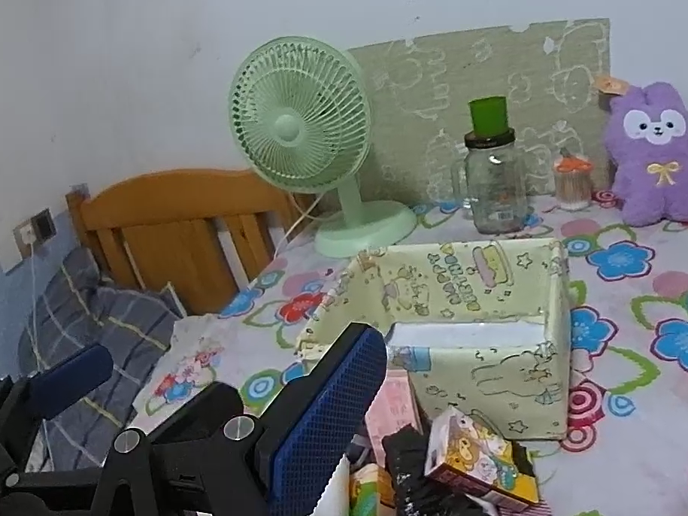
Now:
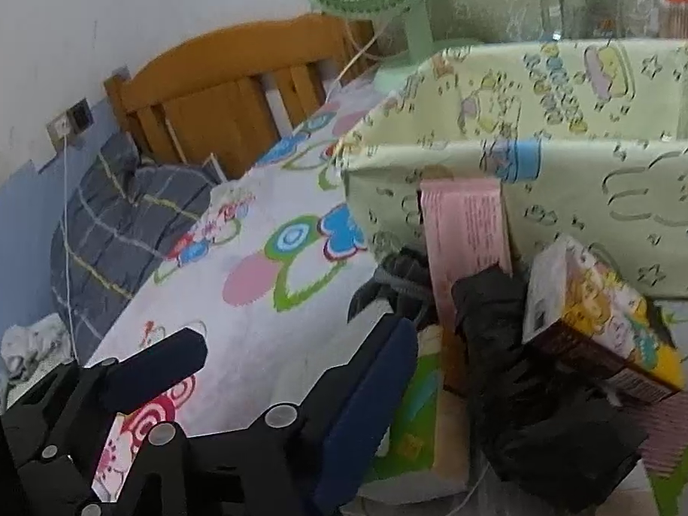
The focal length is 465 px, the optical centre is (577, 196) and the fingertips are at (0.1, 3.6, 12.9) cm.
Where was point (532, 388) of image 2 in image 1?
[432, 503]
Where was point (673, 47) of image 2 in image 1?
[539, 244]
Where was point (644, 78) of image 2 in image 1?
[519, 269]
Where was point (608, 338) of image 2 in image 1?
[477, 473]
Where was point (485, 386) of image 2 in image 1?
[405, 502]
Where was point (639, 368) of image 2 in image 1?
[501, 490]
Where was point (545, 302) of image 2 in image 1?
[436, 451]
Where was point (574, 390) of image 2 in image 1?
[459, 503]
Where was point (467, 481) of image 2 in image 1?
out of view
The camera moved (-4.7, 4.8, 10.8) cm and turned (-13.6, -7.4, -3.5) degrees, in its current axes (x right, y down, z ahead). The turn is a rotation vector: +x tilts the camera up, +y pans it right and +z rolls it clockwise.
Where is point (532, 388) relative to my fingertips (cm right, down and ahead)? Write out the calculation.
Match in image 1: (432, 503)
Lens distortion: too large to triangulate
Estimated depth ≈ 15.8 cm
Right of the camera ≈ -1.6 cm
Down from the camera ≈ 7.0 cm
Offset = (right, down, depth) − fingertips = (-1.6, 7.0, 15.8) − (0.1, 3.6, 12.9) = (-1.7, 3.4, 2.9) cm
Between the fingers? no
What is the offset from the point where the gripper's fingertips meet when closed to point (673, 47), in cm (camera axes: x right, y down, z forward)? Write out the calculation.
Match in image 1: (539, 244)
Lens distortion: too large to triangulate
Estimated depth ≈ 31.0 cm
Right of the camera ≈ 6.8 cm
Down from the camera ≈ -10.5 cm
Offset = (right, down, depth) − fingertips = (6.8, -10.5, 31.0) − (0.1, 3.6, 12.9) = (6.7, -14.1, 18.1) cm
Between the fingers? no
